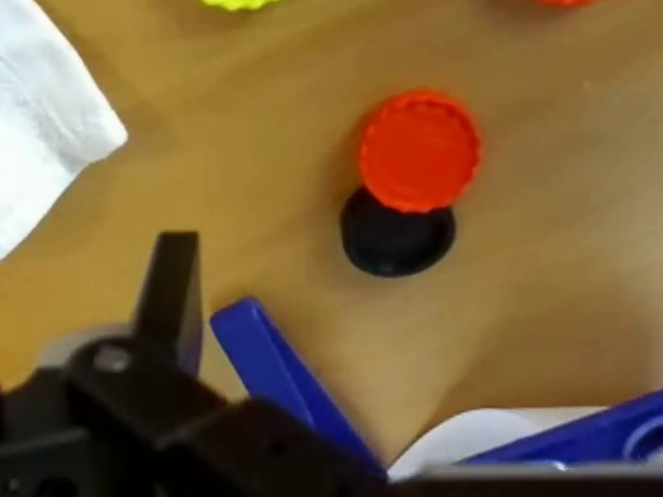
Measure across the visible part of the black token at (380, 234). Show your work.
True size ≈ 3.2 cm
Edge pixels: (340, 225), (447, 250)
Size in pixels = √((447 - 340)² + (250 - 225)²) = 110 px
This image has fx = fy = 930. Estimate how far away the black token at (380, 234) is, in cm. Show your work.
Distance = focal length · true size / size in pixels = 930 · 3.2 / 110 = 27.1 cm
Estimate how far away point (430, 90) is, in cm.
23.5
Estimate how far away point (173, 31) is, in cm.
22.0
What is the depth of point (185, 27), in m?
0.220
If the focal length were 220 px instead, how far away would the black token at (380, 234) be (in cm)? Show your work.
Distance = focal length · true size / size in pixels = 220 · 3.2 / 110 = 6.4 cm
